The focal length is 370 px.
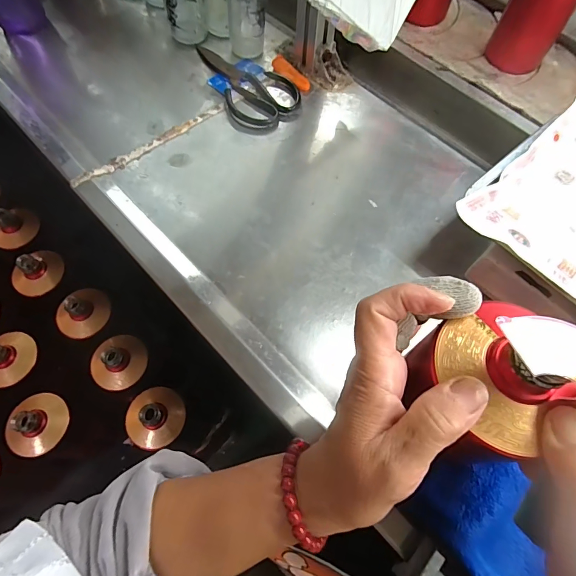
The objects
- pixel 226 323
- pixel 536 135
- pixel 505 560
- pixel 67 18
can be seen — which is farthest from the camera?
pixel 67 18

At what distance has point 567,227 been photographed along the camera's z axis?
393 mm

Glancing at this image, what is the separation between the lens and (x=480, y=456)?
288 millimetres

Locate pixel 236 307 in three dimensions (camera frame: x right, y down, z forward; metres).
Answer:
(-0.054, 0.020, 0.388)

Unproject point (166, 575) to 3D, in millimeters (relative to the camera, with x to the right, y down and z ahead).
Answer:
(-73, 174, 227)

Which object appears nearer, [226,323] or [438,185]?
[226,323]

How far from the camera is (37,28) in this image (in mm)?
579

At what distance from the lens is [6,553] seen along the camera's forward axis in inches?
9.07

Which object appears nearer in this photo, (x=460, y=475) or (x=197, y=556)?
(x=197, y=556)

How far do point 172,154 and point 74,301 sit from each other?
10.15 inches

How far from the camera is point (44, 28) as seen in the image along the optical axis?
587 millimetres

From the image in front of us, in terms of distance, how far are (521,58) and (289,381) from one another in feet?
1.870

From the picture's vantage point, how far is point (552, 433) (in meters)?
0.174

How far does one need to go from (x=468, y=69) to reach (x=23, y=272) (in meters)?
0.732

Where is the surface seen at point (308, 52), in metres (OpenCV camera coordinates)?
(0.030, -0.348, 0.552)

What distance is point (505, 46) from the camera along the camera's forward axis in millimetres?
548

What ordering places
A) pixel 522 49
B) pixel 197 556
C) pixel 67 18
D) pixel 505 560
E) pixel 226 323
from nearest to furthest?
pixel 197 556, pixel 505 560, pixel 226 323, pixel 522 49, pixel 67 18

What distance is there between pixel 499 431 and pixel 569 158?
40.6 centimetres

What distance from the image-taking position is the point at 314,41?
534 millimetres

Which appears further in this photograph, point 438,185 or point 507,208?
point 438,185

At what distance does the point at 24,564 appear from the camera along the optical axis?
219 mm

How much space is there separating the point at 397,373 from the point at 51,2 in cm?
80.5
